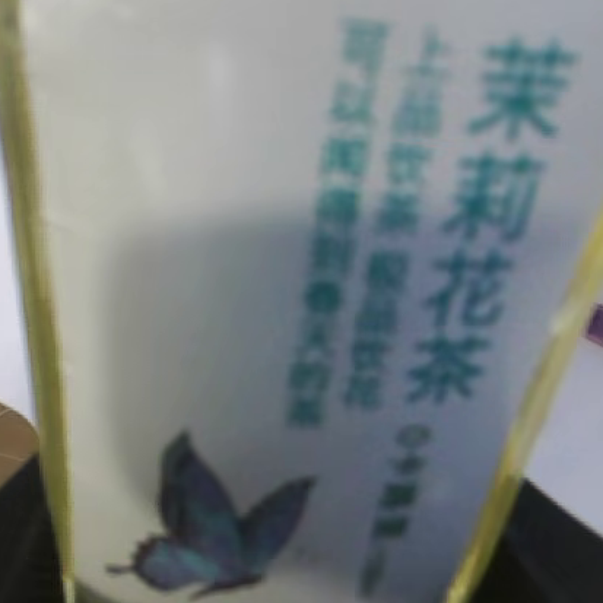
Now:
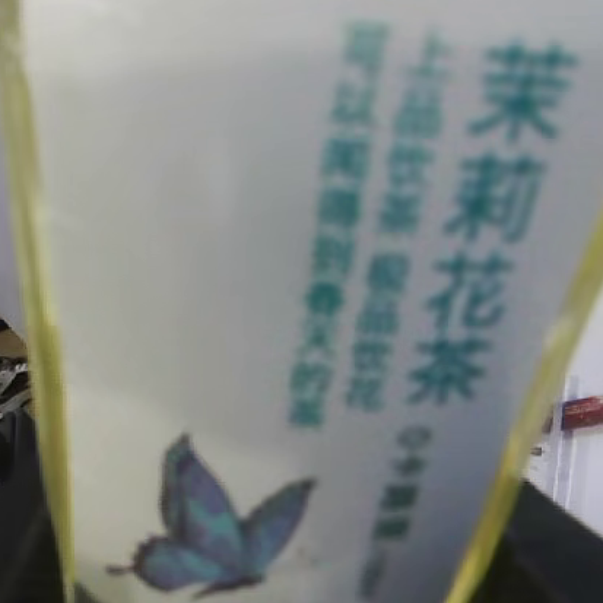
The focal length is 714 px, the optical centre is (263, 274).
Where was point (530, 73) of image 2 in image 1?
moved
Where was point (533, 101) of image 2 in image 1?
moved
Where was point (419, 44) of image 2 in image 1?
moved
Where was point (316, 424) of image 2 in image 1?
moved
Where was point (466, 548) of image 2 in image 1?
on the gripper
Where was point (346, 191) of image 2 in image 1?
moved
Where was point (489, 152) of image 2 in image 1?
moved
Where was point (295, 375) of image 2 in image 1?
moved
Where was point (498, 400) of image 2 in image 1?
moved
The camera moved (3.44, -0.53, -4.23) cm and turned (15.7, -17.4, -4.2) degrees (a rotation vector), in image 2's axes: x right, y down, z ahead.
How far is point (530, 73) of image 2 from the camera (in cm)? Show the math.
In image 1: it moved, so can't triangulate
Depth: about 4.5 cm
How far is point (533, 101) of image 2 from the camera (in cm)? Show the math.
In image 1: it moved, so can't triangulate
Depth: about 4.6 cm
